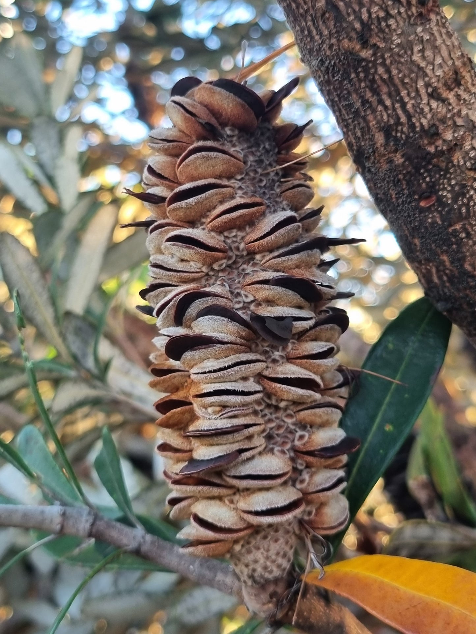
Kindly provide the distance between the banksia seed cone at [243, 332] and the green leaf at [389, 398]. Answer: 6 centimetres
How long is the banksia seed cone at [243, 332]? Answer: 13 centimetres
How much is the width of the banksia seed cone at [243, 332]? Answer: 5 centimetres
